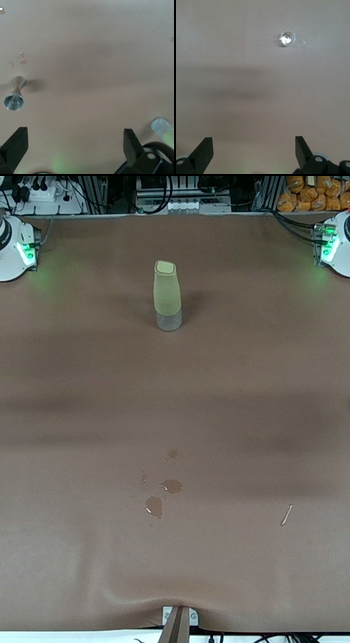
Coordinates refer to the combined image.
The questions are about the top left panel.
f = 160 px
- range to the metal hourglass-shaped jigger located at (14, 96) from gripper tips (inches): 11.3
